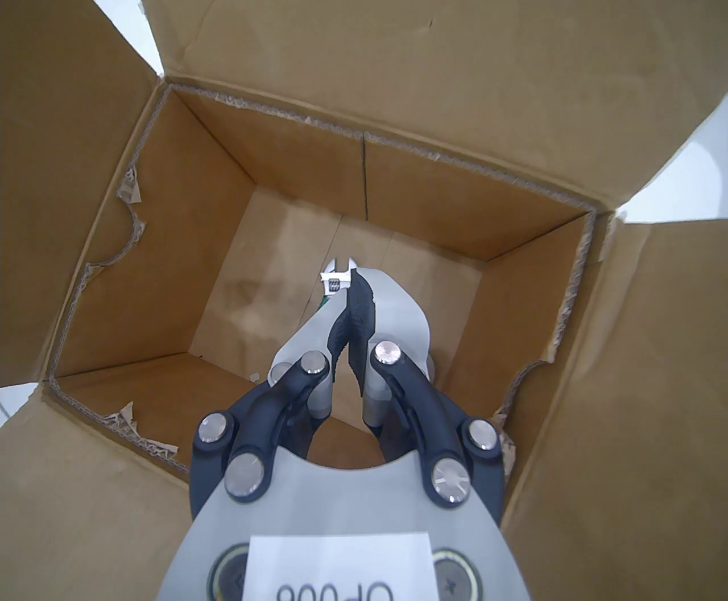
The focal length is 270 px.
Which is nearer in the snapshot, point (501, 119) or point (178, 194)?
point (501, 119)

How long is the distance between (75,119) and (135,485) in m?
0.215

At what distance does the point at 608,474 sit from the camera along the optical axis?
0.105 meters

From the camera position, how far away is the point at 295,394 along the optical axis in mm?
80

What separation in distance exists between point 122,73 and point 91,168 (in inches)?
2.45

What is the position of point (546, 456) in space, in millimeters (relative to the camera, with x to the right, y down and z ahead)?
(99, 82, 131)

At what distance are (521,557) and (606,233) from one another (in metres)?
0.172

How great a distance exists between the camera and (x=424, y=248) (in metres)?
0.307

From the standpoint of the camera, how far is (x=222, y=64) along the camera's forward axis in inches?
5.47

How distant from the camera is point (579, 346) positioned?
0.439 ft

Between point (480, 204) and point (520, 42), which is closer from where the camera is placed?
point (520, 42)

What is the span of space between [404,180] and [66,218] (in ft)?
0.725

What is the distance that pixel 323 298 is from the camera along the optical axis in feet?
1.028

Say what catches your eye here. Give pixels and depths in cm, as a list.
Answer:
- box (454, 193): 19.3 cm

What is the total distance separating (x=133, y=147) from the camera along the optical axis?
18.2 centimetres

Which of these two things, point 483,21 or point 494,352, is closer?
point 483,21

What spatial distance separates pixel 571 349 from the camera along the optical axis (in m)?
0.136

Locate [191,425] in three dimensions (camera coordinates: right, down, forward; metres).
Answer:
(-0.121, 0.098, 0.204)
